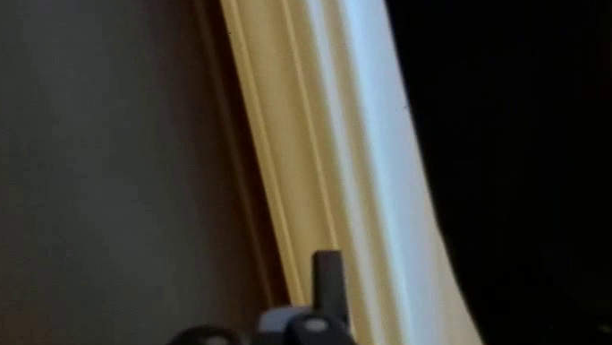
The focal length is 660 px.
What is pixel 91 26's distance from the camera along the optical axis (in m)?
0.306

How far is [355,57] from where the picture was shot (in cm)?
29.6

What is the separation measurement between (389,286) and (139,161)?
137mm

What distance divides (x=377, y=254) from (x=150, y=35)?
153 millimetres

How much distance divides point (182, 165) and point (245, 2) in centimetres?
8.6

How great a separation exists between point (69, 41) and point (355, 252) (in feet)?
0.539

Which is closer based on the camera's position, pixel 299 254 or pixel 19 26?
pixel 19 26

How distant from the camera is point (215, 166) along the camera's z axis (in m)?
0.349

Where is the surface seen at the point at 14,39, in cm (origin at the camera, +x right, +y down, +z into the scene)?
(-12.4, -5.6, 28.3)

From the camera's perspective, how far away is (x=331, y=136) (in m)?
0.310

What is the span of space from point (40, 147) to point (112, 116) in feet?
0.122

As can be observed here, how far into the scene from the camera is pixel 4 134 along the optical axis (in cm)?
27.9

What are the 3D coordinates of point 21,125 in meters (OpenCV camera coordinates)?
(-0.122, -0.020, 0.284)

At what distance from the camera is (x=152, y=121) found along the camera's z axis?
325 millimetres

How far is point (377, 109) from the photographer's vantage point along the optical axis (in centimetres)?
29.9

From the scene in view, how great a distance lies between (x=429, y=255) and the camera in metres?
0.310

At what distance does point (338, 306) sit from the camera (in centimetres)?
13.7

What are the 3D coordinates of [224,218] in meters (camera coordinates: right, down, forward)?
(-0.044, 0.025, 0.352)

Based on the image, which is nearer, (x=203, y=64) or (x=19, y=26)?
(x=19, y=26)

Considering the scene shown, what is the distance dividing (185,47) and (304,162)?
85mm
